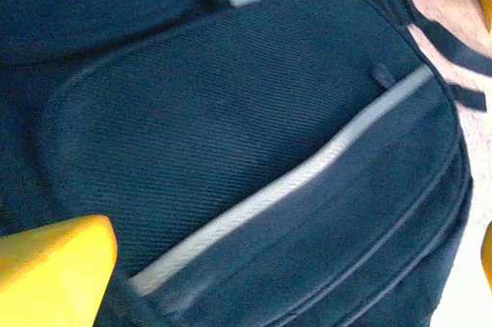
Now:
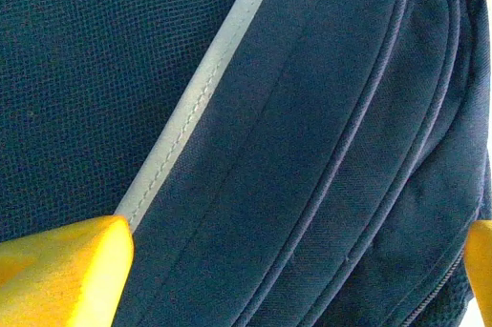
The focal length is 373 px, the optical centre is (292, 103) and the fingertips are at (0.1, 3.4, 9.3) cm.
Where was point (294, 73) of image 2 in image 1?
[377, 170]
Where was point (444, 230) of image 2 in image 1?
[409, 319]
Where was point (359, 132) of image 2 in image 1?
[400, 228]
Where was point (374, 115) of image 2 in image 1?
[410, 217]
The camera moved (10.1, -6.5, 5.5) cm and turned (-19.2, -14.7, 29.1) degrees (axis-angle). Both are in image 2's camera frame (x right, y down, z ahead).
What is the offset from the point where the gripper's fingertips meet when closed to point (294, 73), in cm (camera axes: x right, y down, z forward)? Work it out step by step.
Match in image 1: (377, 170)
Lens distortion: small
With the camera's turn undone = (377, 170) rotated by (19.2, 14.7, -29.1) degrees = (478, -34)
Shift in x = 478 − 294 = 184 px
Pixels from centre = 478 − 292 = 186 px
Depth = (focal length × move right − pixels from centre × move ahead) / shift = (373 × 10.1 − 186 × 5.5) / 184 = (3767.3 − 1023) / 184 = 2744.3 / 184 = 14.9 cm
Right of the camera = (x − centre x) × depth / focal length = (294 − 292) × 14.9 / 373 = 0.1 cm
Down from the camera = (y − centre y) × depth / focal length = (73 − 103) × 14.9 / 373 = -1.2 cm
From the fingertips = (right, down, depth) − fingertips = (0.1, -1.2, 14.9) − (0.1, 3.4, 9.3) = (0.0, -4.6, 5.6) cm
Would the fingertips close on that exact spot? no
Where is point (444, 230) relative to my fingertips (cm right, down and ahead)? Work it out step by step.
Match in image 1: (409, 319)
Lens distortion: small
With the camera's turn undone = (409, 319) rotated by (19.2, 14.7, -29.1) degrees = (572, 90)
Shift in y = 90 − 230 = -140 px
Pixels from centre = 90 − 103 = -13 px
Depth = (focal length × move down − pixels from centre × move ahead) / shift = (373 × (-6.5) − (-13) × 5.5) / (-140) = (-2424.5 − (-71.5)) / (-140) = -2353 / (-140) = 16.8 cm
Right of the camera = (x − centre x) × depth / focal length = (444 − 292) × 16.8 / 373 = 6.8 cm
Down from the camera = (y − centre y) × depth / focal length = (230 − 103) × 16.8 / 373 = 5.7 cm
From the fingertips = (right, down, depth) − fingertips = (6.8, 5.7, 16.8) − (0.1, 3.4, 9.3) = (6.7, 2.3, 7.5) cm
Would the fingertips close on that exact spot? no
